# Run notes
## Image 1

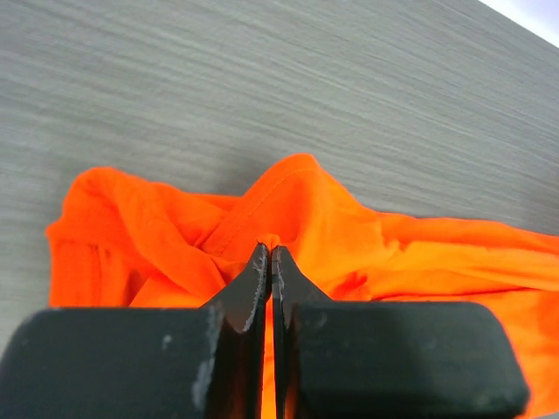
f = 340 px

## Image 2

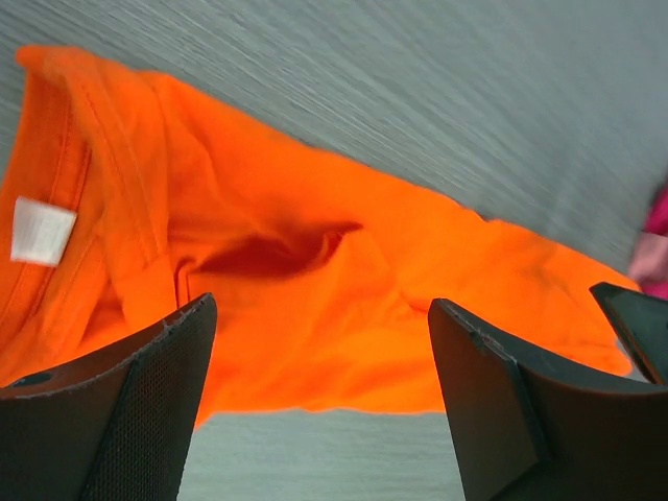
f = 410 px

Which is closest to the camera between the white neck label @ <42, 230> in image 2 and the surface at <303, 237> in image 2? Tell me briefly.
The white neck label @ <42, 230> in image 2, by the look of it.
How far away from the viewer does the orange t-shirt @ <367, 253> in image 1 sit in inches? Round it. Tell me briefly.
Close to 11 inches.
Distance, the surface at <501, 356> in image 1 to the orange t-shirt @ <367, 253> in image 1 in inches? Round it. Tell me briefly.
About 10 inches, straight-line.
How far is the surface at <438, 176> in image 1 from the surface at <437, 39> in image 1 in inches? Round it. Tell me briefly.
Straight line: 7 inches.
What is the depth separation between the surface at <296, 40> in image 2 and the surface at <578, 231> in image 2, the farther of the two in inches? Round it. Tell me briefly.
Approximately 8 inches.
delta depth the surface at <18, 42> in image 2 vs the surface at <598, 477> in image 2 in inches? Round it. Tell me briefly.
The surface at <18, 42> in image 2 sits 5 inches further back.
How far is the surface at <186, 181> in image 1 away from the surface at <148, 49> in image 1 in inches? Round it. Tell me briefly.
Around 4 inches, point to point.
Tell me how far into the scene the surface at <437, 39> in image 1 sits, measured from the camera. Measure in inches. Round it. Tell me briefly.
I'd estimate 16 inches.
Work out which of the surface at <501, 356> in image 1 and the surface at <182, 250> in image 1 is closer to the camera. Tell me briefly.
The closer one is the surface at <501, 356> in image 1.
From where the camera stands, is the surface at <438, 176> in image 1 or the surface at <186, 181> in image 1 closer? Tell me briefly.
The surface at <186, 181> in image 1, it seems.
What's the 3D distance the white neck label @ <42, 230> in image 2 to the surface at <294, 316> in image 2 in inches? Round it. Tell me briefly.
Estimated: 5 inches.
